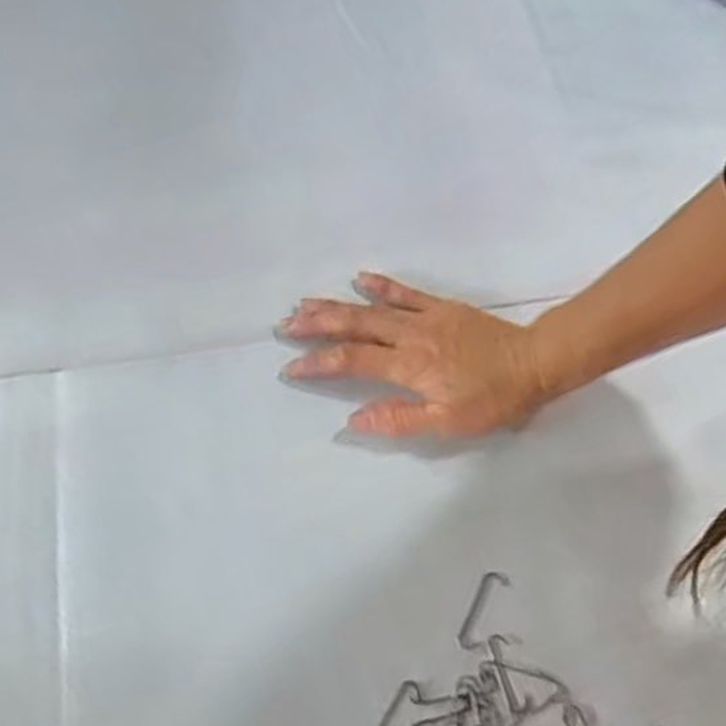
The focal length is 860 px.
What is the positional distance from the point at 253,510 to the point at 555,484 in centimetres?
17.1

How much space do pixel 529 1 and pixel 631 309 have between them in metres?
0.37

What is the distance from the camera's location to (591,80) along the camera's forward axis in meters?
0.62

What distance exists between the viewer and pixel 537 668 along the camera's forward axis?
17.03 inches

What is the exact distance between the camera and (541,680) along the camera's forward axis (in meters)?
0.43

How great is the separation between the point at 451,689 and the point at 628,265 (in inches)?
8.99

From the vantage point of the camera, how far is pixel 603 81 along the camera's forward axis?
0.61 m

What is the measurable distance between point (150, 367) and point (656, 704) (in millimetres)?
332

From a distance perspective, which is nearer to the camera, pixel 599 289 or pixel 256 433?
pixel 599 289

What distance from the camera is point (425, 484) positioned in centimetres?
48.4

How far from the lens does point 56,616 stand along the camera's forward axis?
0.45 meters

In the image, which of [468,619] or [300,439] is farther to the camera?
[300,439]

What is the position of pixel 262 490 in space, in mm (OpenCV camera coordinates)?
(-56, 73, 488)

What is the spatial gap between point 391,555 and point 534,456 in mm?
101

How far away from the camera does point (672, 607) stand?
0.44 meters

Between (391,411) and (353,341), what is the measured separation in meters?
0.05

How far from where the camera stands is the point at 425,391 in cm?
47.6

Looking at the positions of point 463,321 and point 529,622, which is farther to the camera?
point 463,321

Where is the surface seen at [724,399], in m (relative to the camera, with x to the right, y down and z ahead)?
(0.214, 0.022, 0.503)

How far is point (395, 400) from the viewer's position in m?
0.48

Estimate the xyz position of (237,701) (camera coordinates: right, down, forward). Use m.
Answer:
(-0.063, 0.173, 0.438)
